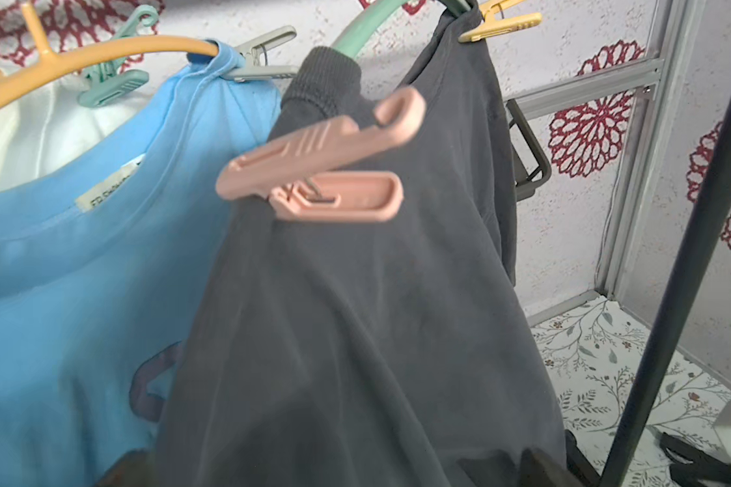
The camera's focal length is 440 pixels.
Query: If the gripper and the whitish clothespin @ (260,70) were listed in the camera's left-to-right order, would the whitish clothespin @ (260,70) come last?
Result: no
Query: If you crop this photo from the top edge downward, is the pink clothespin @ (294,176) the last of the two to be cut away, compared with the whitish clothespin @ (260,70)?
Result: yes
